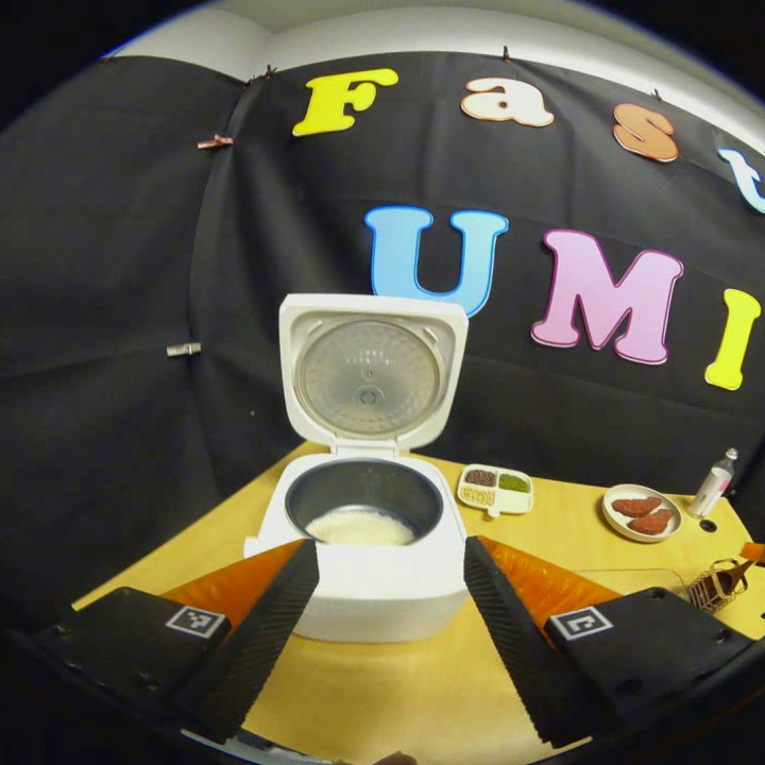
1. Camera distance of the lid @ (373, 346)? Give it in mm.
about 442 millimetres
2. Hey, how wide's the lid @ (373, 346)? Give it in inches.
about 9.5 inches
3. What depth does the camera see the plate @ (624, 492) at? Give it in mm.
about 605 millimetres
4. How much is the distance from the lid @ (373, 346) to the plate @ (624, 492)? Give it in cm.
about 67.3 centimetres
